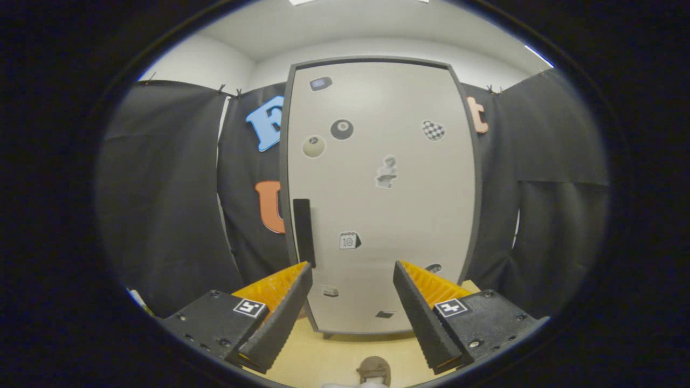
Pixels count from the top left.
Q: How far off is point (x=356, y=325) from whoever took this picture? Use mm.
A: Approximately 380 mm
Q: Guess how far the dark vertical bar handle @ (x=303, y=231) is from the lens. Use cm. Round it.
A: Approximately 31 cm
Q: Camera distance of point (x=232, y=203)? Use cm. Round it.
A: Approximately 84 cm
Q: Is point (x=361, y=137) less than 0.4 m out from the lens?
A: Yes
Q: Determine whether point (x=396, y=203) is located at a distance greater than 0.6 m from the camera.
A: No
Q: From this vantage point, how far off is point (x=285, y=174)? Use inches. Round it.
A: Approximately 12 in
